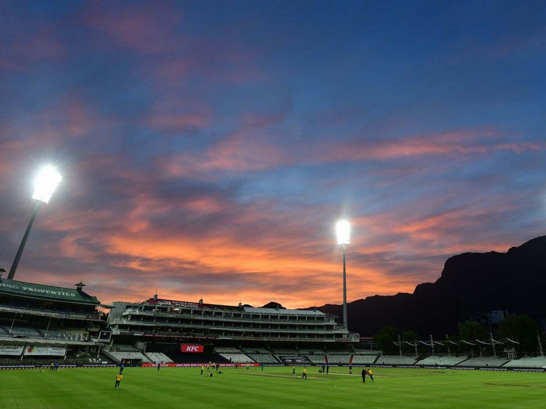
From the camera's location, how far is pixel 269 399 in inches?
1083

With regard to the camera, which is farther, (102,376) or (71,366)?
(71,366)

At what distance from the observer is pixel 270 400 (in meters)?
26.6

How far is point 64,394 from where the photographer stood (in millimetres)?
30439

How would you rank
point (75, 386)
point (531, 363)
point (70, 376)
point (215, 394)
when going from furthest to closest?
1. point (531, 363)
2. point (70, 376)
3. point (75, 386)
4. point (215, 394)

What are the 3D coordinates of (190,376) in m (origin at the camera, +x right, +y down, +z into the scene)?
(-10.78, 23.73, 53.59)

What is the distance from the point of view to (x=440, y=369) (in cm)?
7789

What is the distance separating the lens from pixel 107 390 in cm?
3311

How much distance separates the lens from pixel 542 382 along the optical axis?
4003 centimetres

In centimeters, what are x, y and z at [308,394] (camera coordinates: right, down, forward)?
(331, 1559, 3044)

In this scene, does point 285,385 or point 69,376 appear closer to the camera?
point 285,385

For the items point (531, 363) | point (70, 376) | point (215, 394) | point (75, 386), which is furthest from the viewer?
point (531, 363)

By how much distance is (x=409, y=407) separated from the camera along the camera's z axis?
22.4m

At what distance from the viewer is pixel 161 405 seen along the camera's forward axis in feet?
80.7

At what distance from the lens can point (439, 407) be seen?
895 inches

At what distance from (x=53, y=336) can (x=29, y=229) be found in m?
23.9

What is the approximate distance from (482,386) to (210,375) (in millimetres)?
33404

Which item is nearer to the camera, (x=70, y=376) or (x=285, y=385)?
(x=285, y=385)

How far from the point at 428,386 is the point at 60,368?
6101 cm

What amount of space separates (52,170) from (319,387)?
7744cm

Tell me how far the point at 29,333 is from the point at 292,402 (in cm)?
7851

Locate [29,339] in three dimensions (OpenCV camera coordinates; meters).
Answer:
(-46.47, 25.98, 79.04)

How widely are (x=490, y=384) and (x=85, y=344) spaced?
81.8 m
